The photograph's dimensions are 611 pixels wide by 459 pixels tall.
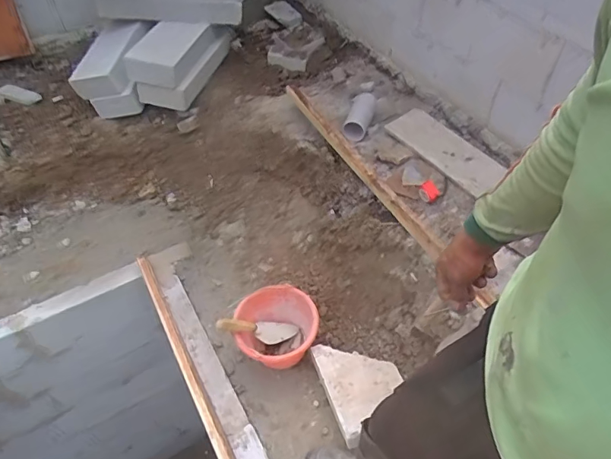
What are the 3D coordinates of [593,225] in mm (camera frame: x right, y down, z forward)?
(166, -2, 272)

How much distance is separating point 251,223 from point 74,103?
908 millimetres

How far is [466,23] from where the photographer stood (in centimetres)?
162.9

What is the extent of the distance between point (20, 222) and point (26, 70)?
77.8cm

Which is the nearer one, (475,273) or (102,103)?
(475,273)

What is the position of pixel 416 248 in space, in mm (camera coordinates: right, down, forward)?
(329, 57, 1393)

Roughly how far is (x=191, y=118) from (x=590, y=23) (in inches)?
56.63

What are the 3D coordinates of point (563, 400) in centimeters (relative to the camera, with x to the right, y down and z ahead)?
(18.0, 11.9, 32.8)

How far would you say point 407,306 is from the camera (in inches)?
54.99

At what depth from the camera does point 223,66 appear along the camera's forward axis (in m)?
2.173

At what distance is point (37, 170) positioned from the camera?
1.803m

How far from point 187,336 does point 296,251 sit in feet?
1.603

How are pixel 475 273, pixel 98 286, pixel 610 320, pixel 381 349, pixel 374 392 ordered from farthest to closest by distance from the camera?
pixel 98 286, pixel 381 349, pixel 374 392, pixel 475 273, pixel 610 320

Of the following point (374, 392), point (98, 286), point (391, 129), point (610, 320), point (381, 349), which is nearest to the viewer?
point (610, 320)

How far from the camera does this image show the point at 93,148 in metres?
1.888

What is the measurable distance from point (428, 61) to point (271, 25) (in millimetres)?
1217

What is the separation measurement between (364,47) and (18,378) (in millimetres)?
1928

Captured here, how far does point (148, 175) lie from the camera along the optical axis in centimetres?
192.1

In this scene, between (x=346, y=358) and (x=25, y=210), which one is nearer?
(x=346, y=358)

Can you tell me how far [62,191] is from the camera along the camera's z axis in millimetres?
1838

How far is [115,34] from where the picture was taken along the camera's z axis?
6.727ft

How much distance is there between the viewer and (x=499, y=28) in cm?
144.4

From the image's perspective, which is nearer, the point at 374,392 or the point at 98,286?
the point at 374,392
